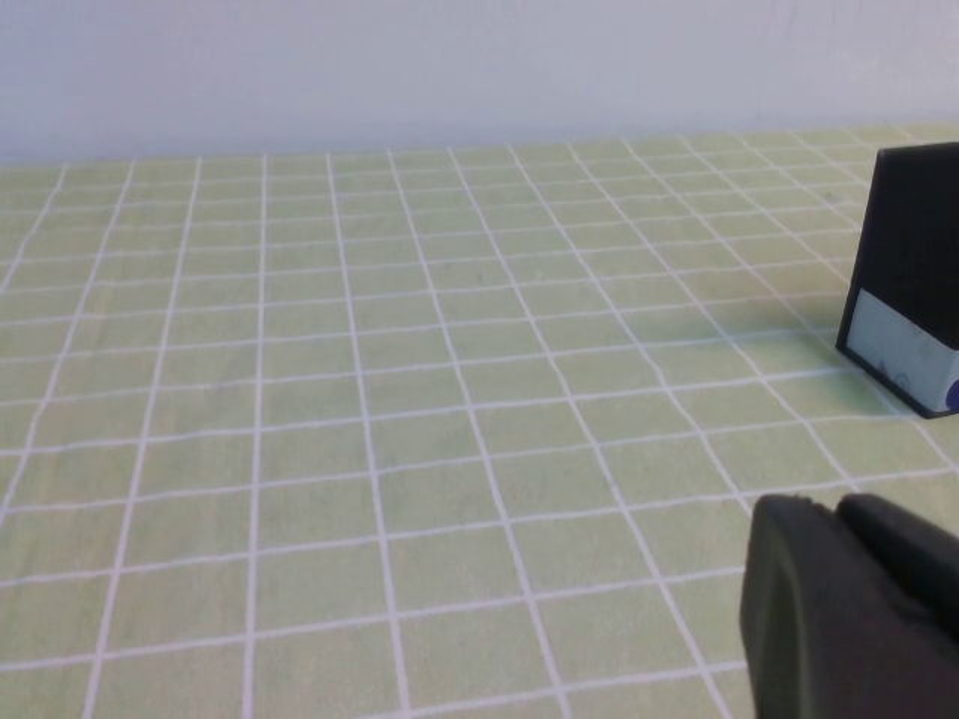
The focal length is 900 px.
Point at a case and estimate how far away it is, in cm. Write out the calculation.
Pixel: (914, 283)
Opposite edges: (897, 149), (897, 394)
Size in pixels = 394 - 149 = 245 px
Actual size ≈ 11.6 cm
Distance from the camera = focal length × actual size / size in pixels = 900 × 11.6 / 245 = 42.6 cm
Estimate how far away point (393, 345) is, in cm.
47.8
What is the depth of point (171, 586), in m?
0.330
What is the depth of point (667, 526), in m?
0.361
